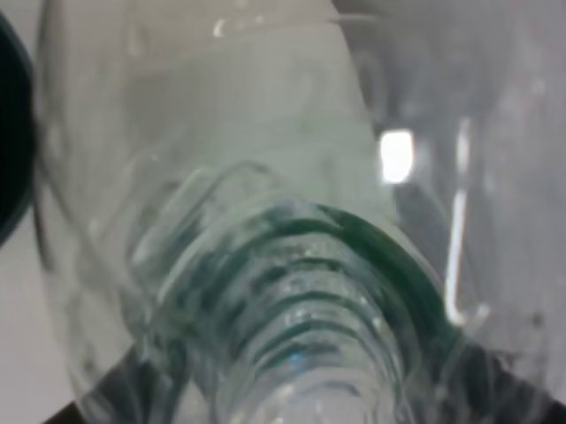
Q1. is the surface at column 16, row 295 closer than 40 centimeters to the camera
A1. yep

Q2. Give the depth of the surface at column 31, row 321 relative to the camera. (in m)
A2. 0.196 meters.

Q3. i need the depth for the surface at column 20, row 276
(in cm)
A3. 19.5 centimeters.

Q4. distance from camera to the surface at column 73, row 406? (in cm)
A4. Looks like 9.4 centimeters.

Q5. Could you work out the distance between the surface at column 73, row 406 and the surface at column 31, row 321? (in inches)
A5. About 4.5 inches, straight-line.

